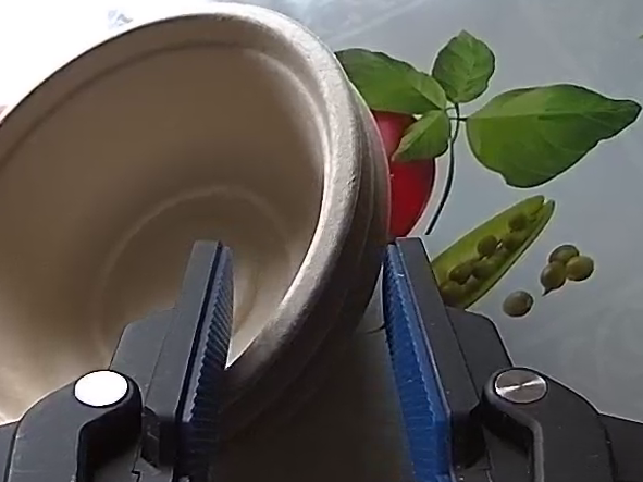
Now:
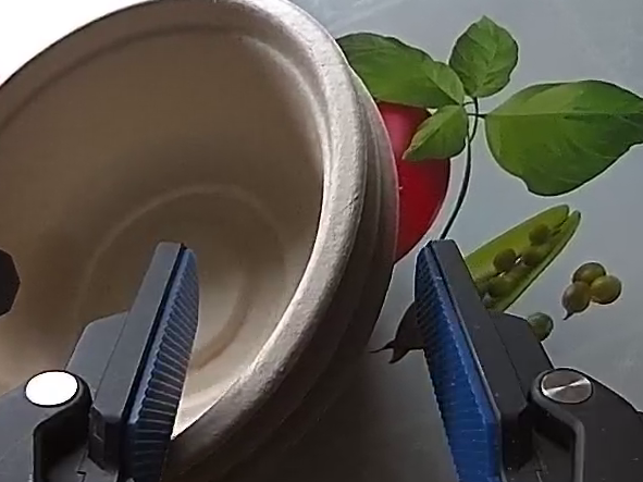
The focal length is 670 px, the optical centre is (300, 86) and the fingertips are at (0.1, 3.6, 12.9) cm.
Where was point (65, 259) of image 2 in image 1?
[83, 263]
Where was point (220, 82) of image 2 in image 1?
[225, 92]
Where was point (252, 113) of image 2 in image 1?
[256, 120]
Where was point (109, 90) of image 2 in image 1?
[117, 103]
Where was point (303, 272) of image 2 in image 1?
[303, 261]
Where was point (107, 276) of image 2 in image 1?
[121, 277]
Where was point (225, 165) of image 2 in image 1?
[228, 168]
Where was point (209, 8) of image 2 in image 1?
[214, 25]
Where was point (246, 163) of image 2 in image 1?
[250, 166]
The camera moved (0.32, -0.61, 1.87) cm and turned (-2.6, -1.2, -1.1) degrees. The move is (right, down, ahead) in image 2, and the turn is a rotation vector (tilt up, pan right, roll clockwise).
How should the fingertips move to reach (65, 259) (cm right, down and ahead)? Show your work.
Same point in image 1: (83, 263)
Lens distortion: significant, but it mostly cancels in the depth
With the camera's turn undone = (83, 263) rotated by (2.6, 1.2, 1.1) degrees = (98, 226)
Parallax in x = 98 - 65 = 33 px
Pixels from centre = 98 - 300 = -202 px
Depth = (focal length × move right - pixels from centre × move ahead) / parallax = (670 × 0.32 - (-202) × 1.87) / 33 = (214.4 - (-377.74)) / 33 = 592.14 / 33 = 17.9 cm
Right of the camera ≈ -6.7 cm
Down from the camera ≈ 4.9 cm
From the fingertips = (right, down, depth) - fingertips = (-6.7, 4.9, 17.9) - (0.1, 3.6, 12.9) = (-6.8, 1.3, 5.0) cm
Between the fingers? no
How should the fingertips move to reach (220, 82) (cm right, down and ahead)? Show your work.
Same point in image 1: (225, 92)
Lens distortion: small
With the camera's turn undone = (225, 92) rotated by (2.6, 1.2, 1.1) degrees = (239, 60)
Parallax in y = 60 - 82 = -22 px
Pixels from centre = 60 - 86 = -26 px
Depth = (focal length × move down - pixels from centre × move ahead) / parallax = (670 × (-0.61) - (-26) × 1.87) / (-22) = (-408.7 - (-48.62)) / (-22) = -360.08 / (-22) = 16.4 cm
Right of the camera = (x - centre x) × depth / focal length = (220 - 300) × 16.4 / 670 = -2.0 cm
Down from the camera = (y - centre y) × depth / focal length = (82 - 86) × 16.4 / 670 = -0.1 cm
From the fingertips = (right, down, depth) - fingertips = (-2.0, -0.1, 16.4) - (0.1, 3.6, 12.9) = (-2.1, -3.7, 3.5) cm
Between the fingers? no
